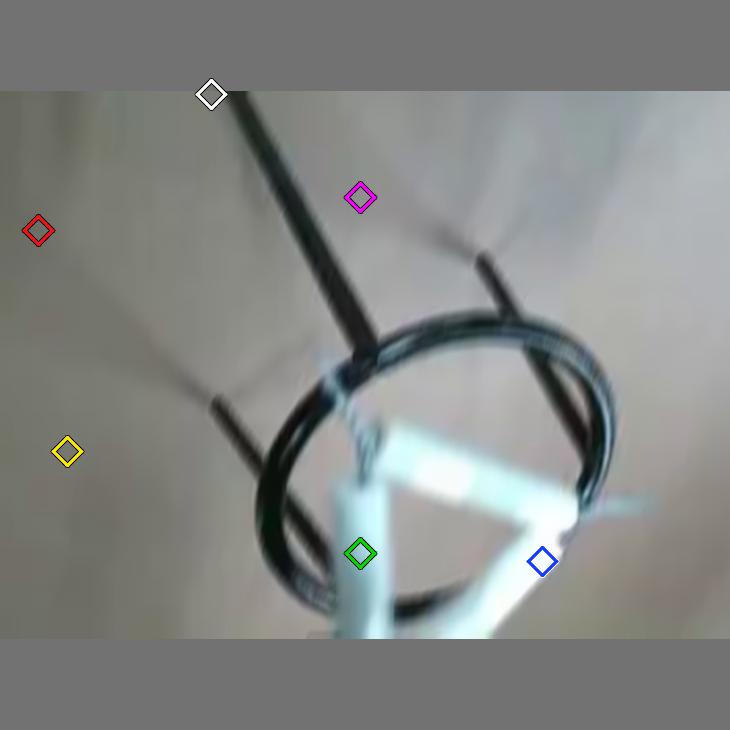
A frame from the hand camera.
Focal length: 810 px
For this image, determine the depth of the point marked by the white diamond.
23.8cm

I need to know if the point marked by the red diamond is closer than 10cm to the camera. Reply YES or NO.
NO

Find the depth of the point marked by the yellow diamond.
28.5cm

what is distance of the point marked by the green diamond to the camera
15.4cm

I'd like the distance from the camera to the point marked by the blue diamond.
18.0cm

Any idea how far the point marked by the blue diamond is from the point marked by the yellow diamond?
17.8cm

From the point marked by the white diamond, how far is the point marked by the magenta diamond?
5.6cm

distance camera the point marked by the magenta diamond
26.7cm

